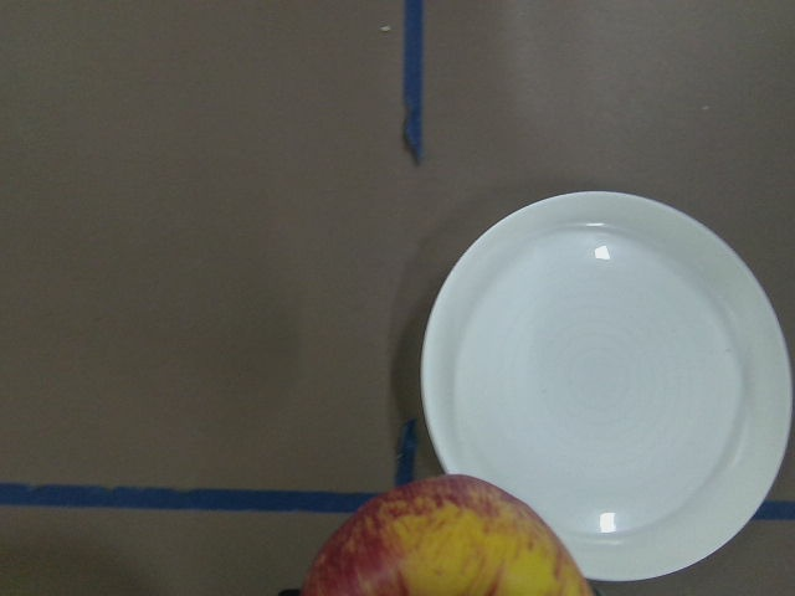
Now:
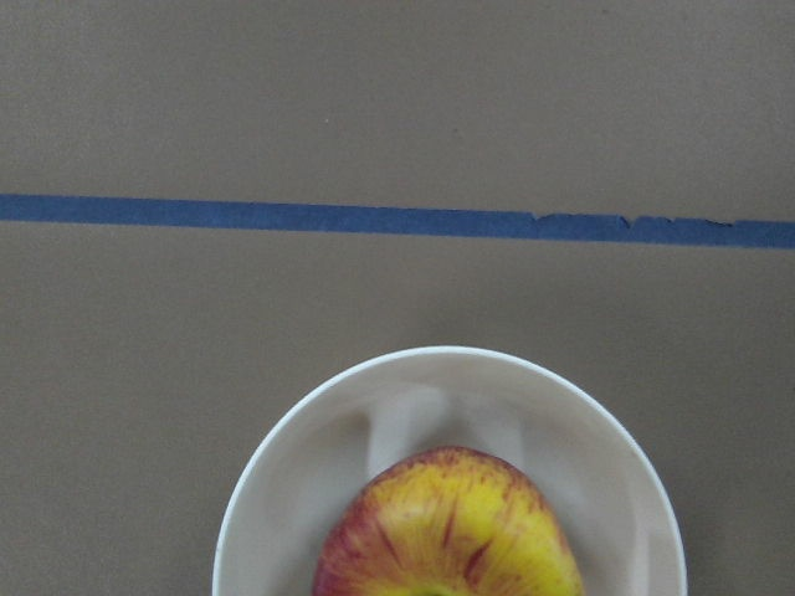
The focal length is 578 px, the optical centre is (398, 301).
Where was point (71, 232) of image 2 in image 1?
out of view
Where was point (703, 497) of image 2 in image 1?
out of view
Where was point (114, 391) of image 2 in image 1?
out of view
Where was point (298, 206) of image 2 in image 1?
out of view
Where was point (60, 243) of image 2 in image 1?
out of view
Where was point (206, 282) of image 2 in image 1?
out of view
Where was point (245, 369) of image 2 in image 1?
out of view
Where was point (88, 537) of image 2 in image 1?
out of view
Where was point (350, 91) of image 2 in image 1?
out of view
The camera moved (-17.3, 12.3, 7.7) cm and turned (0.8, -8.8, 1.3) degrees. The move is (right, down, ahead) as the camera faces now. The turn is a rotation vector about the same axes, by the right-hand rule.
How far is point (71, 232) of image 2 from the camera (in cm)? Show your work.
Same point in image 1: out of view, so can't triangulate
Depth by eye ≈ 20.5 cm
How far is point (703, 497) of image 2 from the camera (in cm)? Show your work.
Same point in image 1: out of view, so can't triangulate
Depth by eye ≈ 18.7 cm
